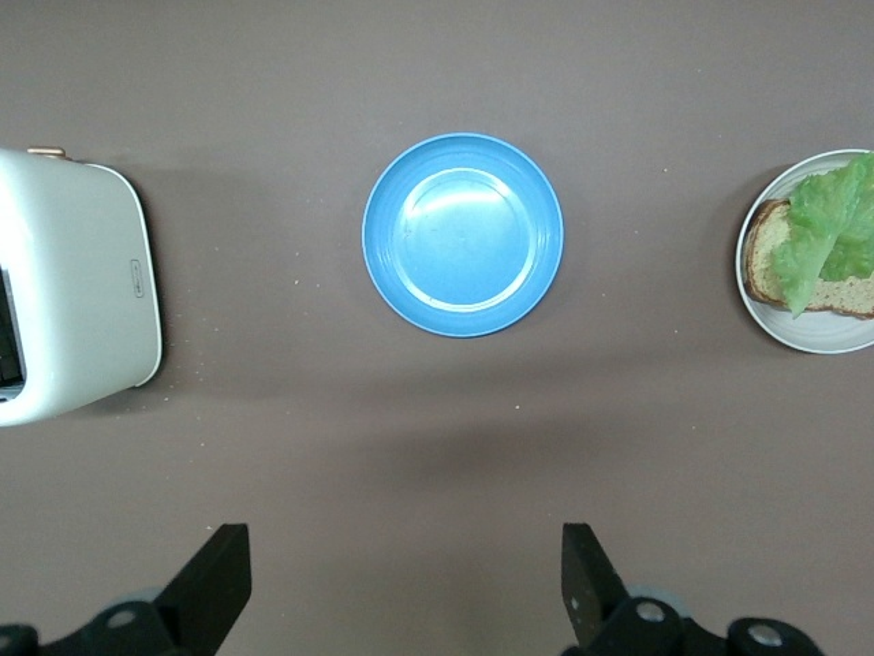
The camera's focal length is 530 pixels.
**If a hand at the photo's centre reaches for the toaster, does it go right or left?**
Left

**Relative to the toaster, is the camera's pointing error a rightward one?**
Yes

